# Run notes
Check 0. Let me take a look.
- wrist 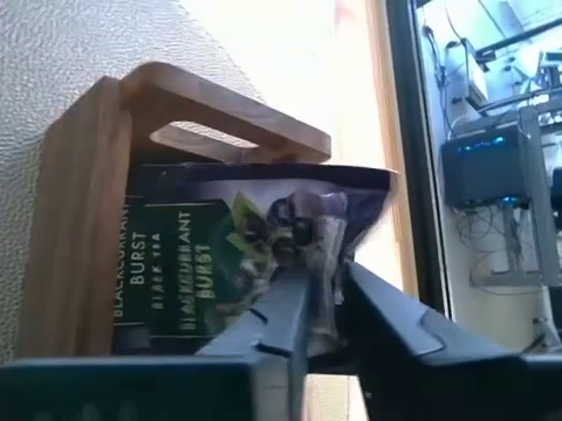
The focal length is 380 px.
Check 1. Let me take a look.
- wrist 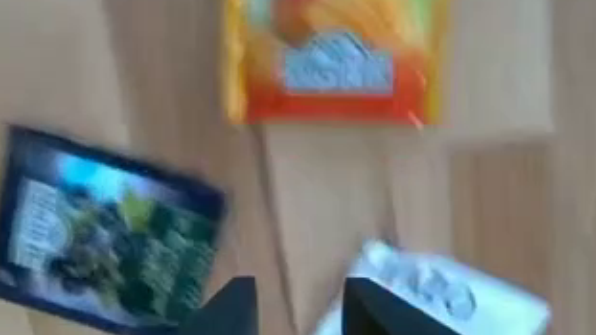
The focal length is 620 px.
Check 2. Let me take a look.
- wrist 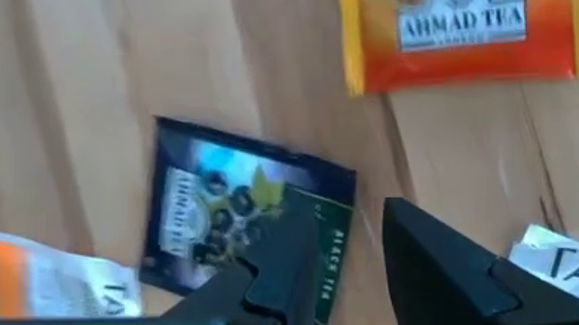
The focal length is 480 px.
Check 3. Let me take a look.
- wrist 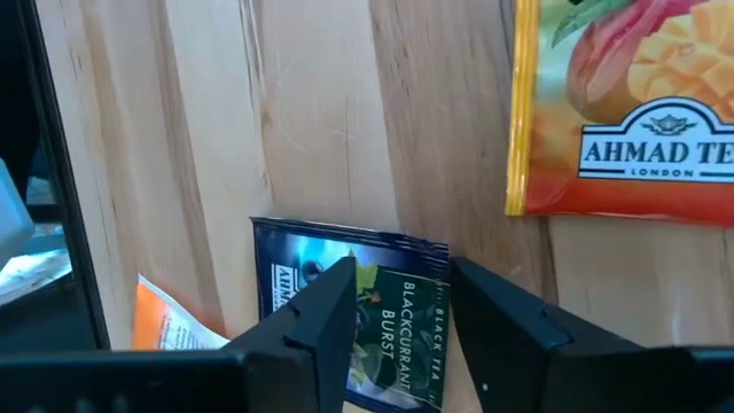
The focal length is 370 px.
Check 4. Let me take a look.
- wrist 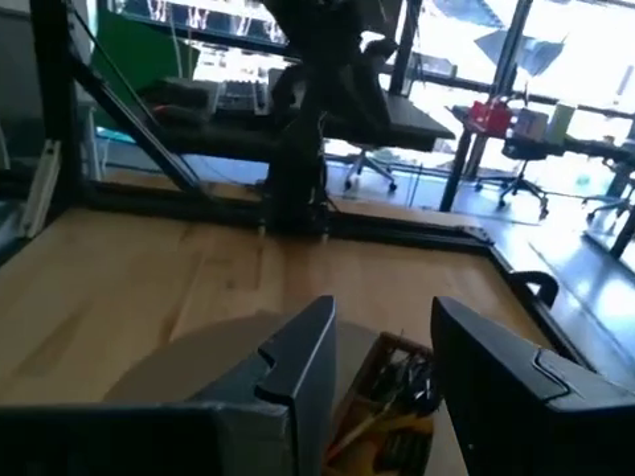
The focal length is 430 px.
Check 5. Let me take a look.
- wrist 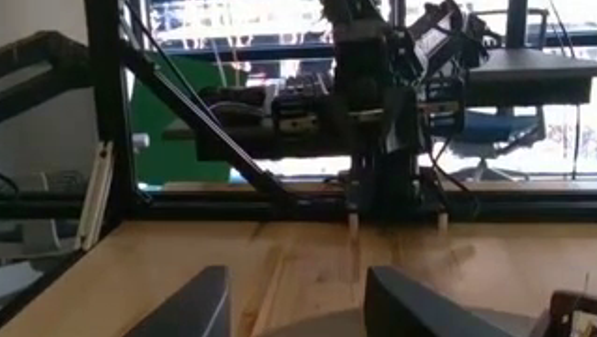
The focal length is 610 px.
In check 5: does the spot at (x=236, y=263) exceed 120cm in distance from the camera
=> No.
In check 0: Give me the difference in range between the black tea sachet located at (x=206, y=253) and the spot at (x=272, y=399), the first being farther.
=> 6.8cm.
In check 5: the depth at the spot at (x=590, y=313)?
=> 41.6cm.
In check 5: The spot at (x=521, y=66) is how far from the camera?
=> 106.8cm.
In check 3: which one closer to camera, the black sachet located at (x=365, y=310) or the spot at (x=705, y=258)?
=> The spot at (x=705, y=258).
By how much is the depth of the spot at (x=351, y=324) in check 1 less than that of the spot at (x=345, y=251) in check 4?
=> 62.7cm.
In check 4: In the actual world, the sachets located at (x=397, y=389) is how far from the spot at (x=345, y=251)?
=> 35.8cm.
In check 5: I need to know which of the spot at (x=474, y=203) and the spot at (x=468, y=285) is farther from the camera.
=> The spot at (x=474, y=203).
